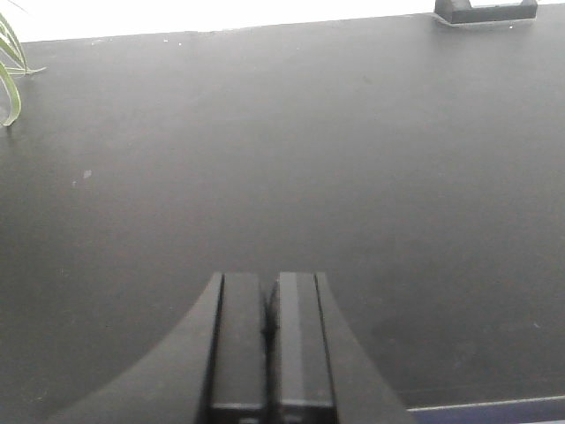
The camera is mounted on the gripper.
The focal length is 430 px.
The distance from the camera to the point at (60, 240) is 352 mm.
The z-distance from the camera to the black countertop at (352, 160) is 424 mm.
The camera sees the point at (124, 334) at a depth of 270 mm.
